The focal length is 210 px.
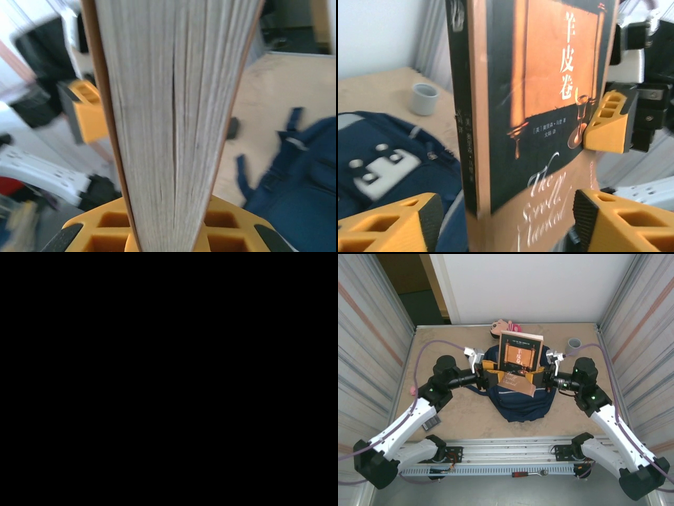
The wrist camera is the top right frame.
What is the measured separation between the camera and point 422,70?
87.5cm

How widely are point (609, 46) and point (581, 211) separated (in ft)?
0.442

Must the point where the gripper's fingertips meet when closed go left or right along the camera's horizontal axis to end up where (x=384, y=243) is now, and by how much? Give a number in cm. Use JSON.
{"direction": "left", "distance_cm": 3.3}

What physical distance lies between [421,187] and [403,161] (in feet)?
0.244

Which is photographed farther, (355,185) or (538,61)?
(355,185)

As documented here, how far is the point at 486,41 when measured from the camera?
0.075 meters

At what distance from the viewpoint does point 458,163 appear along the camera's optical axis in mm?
481

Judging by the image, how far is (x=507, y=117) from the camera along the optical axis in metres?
0.093

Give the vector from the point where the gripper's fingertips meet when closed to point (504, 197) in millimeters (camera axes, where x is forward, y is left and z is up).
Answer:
(10, 0, -3)

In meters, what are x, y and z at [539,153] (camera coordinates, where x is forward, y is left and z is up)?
(0.118, -0.020, -0.016)

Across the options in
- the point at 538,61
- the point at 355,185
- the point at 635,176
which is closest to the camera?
the point at 538,61

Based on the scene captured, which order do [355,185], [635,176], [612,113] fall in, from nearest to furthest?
1. [612,113]
2. [355,185]
3. [635,176]

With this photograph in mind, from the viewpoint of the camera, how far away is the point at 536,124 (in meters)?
0.112

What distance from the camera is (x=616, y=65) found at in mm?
204

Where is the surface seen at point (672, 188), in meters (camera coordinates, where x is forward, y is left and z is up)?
(0.396, -0.329, -0.124)

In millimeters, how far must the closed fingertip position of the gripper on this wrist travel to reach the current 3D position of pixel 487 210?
11

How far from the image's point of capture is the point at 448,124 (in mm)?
637

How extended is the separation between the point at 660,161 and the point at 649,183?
30.8cm

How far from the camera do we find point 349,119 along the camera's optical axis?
1.341 ft

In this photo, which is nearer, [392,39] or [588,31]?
[588,31]

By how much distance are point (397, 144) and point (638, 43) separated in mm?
440

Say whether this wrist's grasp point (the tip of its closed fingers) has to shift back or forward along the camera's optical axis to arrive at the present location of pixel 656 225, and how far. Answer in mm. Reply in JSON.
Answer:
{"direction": "back", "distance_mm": 30}

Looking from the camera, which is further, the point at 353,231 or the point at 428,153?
the point at 428,153

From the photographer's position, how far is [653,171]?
676mm

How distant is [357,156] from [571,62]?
0.404 m

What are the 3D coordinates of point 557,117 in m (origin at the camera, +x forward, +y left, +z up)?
(0.125, -0.033, 0.004)
